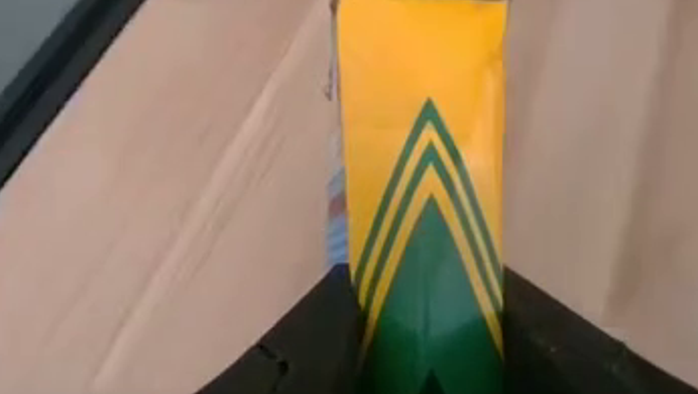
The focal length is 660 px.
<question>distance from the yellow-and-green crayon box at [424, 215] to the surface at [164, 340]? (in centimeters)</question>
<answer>My estimate is 12.7cm.</answer>
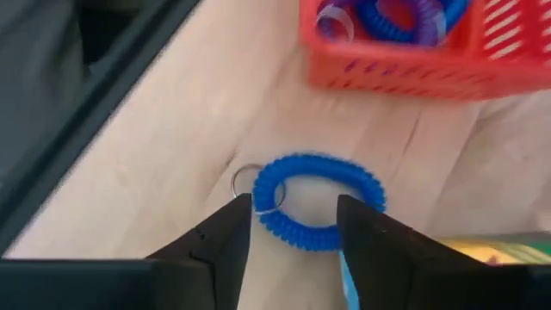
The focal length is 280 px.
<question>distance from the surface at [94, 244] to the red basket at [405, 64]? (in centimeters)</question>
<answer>My estimate is 14.3cm.</answer>
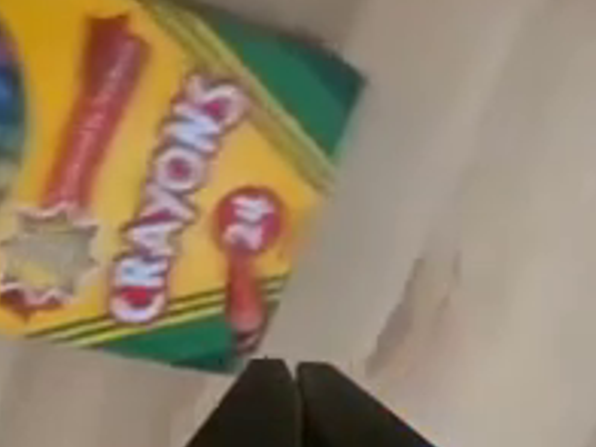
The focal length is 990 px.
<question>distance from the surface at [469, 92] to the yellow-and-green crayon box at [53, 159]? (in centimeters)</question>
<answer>My estimate is 10.7cm.</answer>
